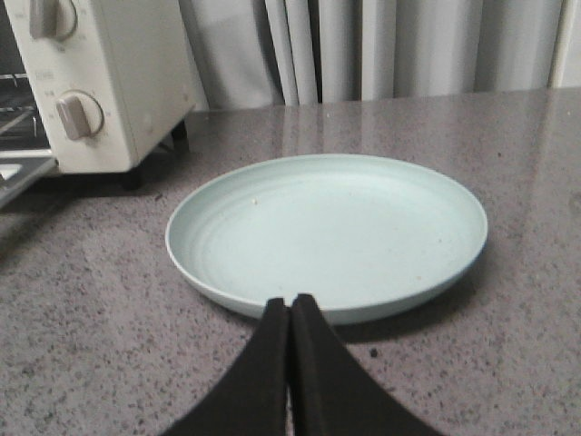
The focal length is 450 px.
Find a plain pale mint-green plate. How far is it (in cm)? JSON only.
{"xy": [368, 233], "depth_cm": 30.8}
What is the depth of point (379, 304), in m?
0.205
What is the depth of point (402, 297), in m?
0.207
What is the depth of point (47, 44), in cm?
32.2
